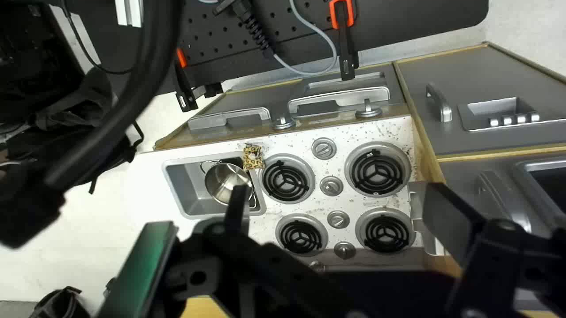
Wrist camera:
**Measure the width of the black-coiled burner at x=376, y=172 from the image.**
roughly 106 mm

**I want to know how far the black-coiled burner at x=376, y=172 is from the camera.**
roughly 678 mm

